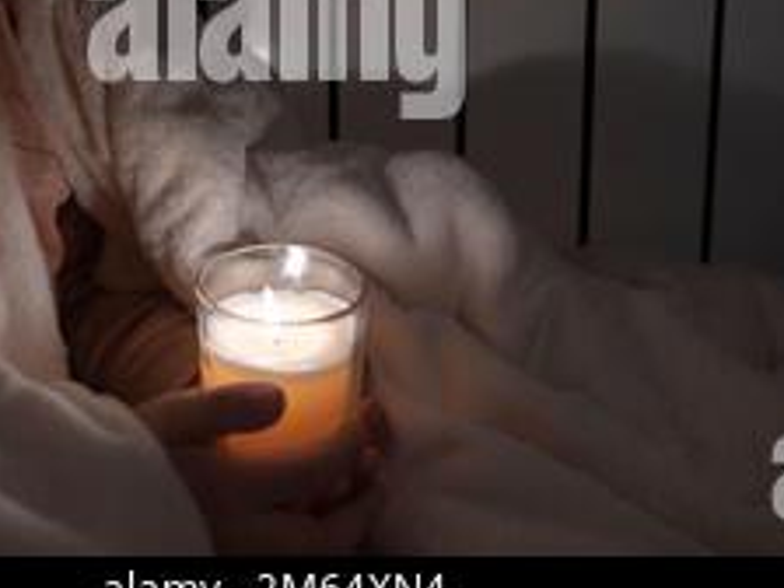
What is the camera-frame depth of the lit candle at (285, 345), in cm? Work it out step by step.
Edge pixels: (280, 243), (280, 465)
Real size across the view ≈ 12.4 cm
Size in the image = 465 - 243 = 222 px
Focal length ≈ 1610 px
Distance = focal length × real size / size in the image = 1610 × 12.4 / 222 = 89.9 cm
